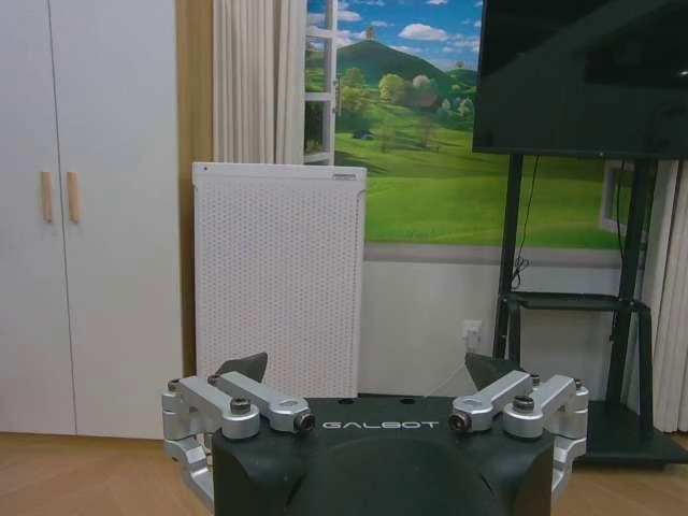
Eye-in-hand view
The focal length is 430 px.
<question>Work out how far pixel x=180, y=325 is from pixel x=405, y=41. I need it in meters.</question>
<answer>Pixel x=180, y=325 and pixel x=405, y=41 are 1.45 m apart.</answer>
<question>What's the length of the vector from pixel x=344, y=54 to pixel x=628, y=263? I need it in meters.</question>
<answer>The straight-line distance between pixel x=344, y=54 and pixel x=628, y=263 is 1.48 m.</answer>
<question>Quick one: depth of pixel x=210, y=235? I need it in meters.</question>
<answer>The z-distance from the camera to pixel x=210, y=235 is 1.38 m.</answer>
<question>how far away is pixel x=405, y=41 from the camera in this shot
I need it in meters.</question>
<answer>The depth of pixel x=405, y=41 is 1.77 m.</answer>
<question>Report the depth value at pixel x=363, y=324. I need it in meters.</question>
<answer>Pixel x=363, y=324 lies at roughly 1.96 m from the camera.</answer>
